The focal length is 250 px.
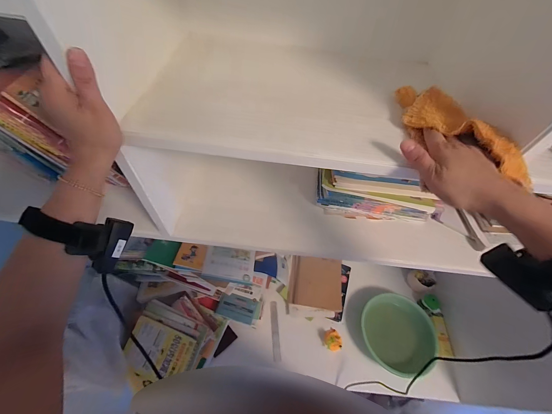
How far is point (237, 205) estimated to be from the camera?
2.014 ft

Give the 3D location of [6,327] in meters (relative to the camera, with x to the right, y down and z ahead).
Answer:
(-0.256, 0.114, 0.233)

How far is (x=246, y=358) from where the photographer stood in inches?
36.41

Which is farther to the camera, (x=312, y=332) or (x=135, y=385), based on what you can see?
(x=312, y=332)

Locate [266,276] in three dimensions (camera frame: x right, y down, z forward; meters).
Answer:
(-0.039, 0.288, 1.016)

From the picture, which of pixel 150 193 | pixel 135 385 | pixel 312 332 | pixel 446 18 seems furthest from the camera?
pixel 312 332

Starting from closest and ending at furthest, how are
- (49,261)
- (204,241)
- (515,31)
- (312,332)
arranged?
1. (49,261)
2. (515,31)
3. (204,241)
4. (312,332)

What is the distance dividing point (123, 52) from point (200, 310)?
2.823 ft

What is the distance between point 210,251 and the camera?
0.86 metres

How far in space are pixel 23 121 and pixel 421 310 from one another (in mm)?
1245

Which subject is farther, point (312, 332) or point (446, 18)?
point (312, 332)

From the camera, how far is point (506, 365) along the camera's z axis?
2.591 ft

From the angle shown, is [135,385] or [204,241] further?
[135,385]

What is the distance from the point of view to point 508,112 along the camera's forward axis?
0.31 meters

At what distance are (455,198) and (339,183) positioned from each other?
0.851 feet

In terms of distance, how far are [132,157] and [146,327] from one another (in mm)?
708

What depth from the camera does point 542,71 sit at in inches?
11.03

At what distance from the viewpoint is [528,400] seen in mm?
733

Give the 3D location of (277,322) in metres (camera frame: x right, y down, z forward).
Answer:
(0.008, 0.465, 0.989)

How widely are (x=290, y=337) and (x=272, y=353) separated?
0.09 meters

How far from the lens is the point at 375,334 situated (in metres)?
0.94

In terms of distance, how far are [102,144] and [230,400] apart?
3.132 ft

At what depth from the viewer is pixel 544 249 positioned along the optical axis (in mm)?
225
